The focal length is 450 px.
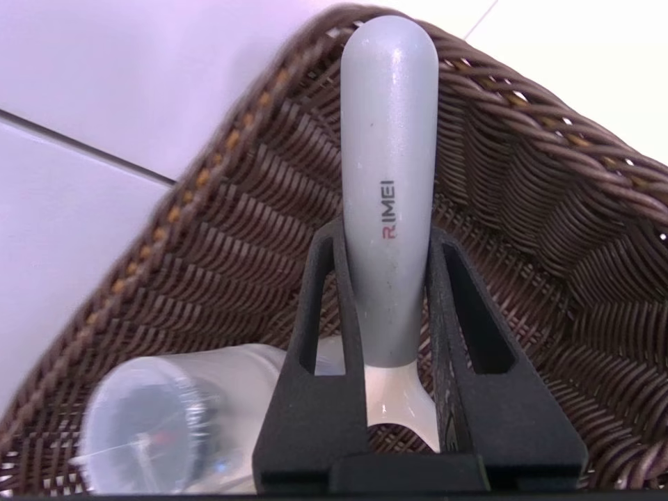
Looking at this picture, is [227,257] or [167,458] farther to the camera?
[227,257]

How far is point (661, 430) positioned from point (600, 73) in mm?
193

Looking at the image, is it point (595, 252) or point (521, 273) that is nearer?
point (595, 252)

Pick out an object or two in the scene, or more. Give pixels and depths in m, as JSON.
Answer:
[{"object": "white bottle", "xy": [150, 426], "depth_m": 0.107}]

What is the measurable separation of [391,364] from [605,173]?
0.309 feet

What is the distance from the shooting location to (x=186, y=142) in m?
0.188

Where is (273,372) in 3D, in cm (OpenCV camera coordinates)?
(-1.9, 3.8, 14.2)

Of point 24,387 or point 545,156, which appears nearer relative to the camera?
point 545,156

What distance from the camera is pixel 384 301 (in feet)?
0.495

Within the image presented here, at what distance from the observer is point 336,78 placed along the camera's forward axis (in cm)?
19.0

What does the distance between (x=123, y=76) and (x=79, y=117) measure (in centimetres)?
2.0

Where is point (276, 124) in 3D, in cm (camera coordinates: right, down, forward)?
(-2.4, -5.4, 19.4)

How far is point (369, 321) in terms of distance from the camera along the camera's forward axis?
0.156 m

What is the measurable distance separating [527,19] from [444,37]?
139 mm

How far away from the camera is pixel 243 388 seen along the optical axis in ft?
0.396

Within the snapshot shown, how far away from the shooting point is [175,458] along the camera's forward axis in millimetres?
103

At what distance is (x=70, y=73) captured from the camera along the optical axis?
14.1 cm

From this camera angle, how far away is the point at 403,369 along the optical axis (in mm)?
166
